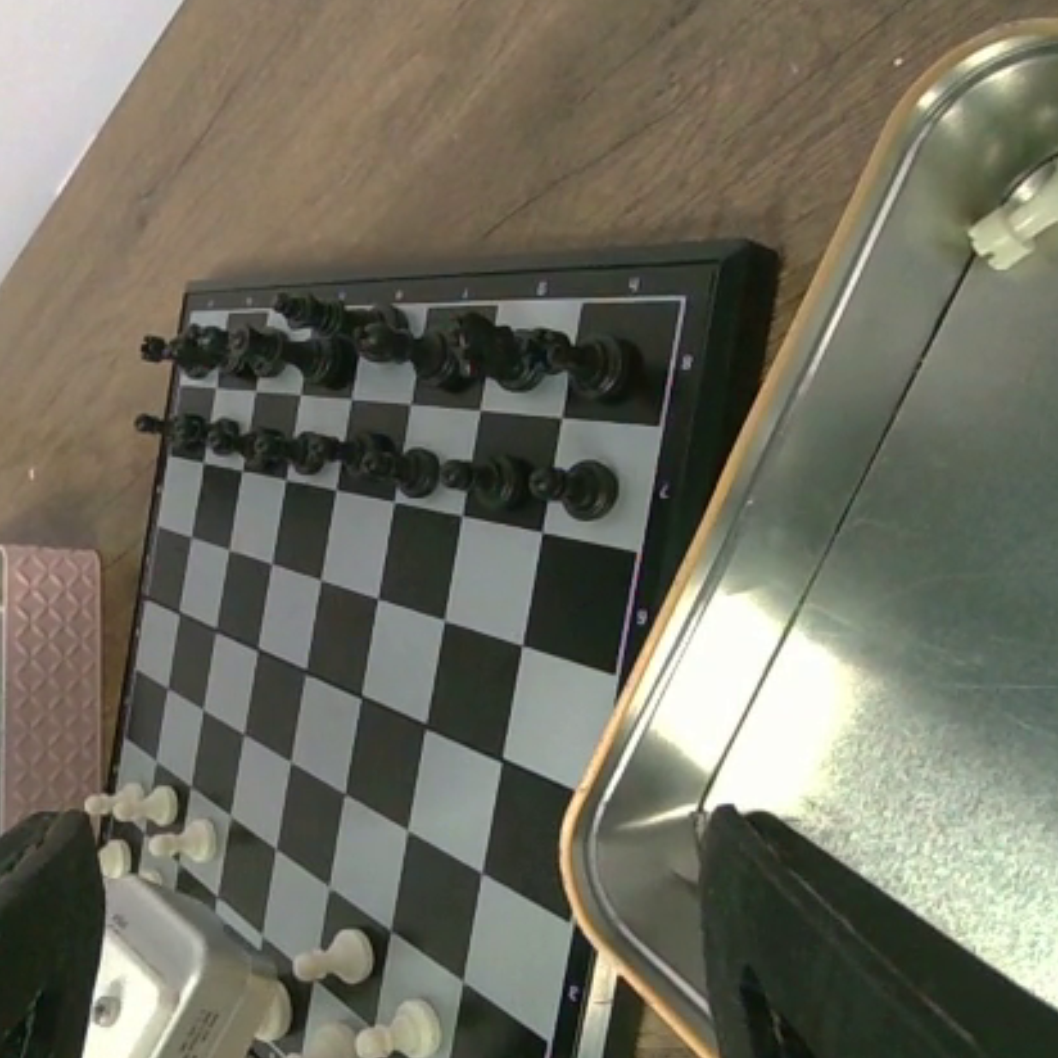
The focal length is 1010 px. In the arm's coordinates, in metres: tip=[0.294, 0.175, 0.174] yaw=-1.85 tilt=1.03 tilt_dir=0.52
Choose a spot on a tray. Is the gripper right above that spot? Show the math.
Tray: at (933, 635)
Spot straight below the gripper: (1025, 797)
Offset right in the picture ≈ -0.013 m
Offset up in the picture ≈ 0.033 m
Picture right, in the arm's axes = (cos(yaw), sin(yaw)) = (cos(-1.85), sin(-1.85)) = (-0.276, -0.961)
Picture up, in the arm's axes = (-sin(yaw), cos(yaw)) = (0.961, -0.276)
Move = offset right * picture right + offset up * picture up = -0.013 * (-0.276, -0.961) + 0.033 * (0.961, -0.276) = (0.035, 0.003) m
New position = tip + move = (0.294, 0.175) + (0.035, 0.003) = (0.329, 0.178) m
Length of the move = sqrt(0.035^2 + 0.003^2) = 0.035 m
Lined up (within 0.02 m)? 0.035 >= 0.02, so no
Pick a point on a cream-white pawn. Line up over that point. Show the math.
Cream-white pawn: at (350, 961)
Spot straight below the gripper: (1025, 797)
Offset right in the picture ≈ -0.184 m
Offset up in the picture ≈ -0.058 m
Picture right, in the arm's axes = (cos(yaw), sin(yaw)) = (cos(-1.85), sin(-1.85)) = (-0.276, -0.961)
Picture up, in the arm's axes = (-sin(yaw), cos(yaw)) = (0.961, -0.276)
Move = offset right * picture right + offset up * picture up = -0.184 * (-0.276, -0.961) + (-0.058) * (0.961, -0.276) = (-0.005, 0.193) m
New position = tip + move = (0.294, 0.175) + (-0.005, 0.193) = (0.289, 0.368) m
Length of the move = sqrt((-0.005)^2 + 0.193^2) = 0.193 m
Lined up before moving (within 0.02 m)? 0.193 >= 0.02, so no
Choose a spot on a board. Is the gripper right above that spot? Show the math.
Board: at (373, 679)
Spot straight below the gripper: (1025, 797)
Offset right in the picture ≈ -0.180 m
Offset up in the picture ≈ 0.028 m
Picture right, in the arm's axes = (cos(yaw), sin(yaw)) = (cos(-1.85), sin(-1.85)) = (-0.276, -0.961)
Picture up, in the arm's axes = (-sin(yaw), cos(yaw)) = (0.961, -0.276)
Move = offset right * picture right + offset up * picture up = -0.180 * (-0.276, -0.961) + 0.028 * (0.961, -0.276) = (0.077, 0.165) m
New position = tip + move = (0.294, 0.175) + (0.077, 0.165) = (0.371, 0.340) m
Length of the move = sqrt(0.077^2 + 0.165^2) = 0.182 m
Lined up (within 0.02 m)? 0.182 >= 0.02, so no
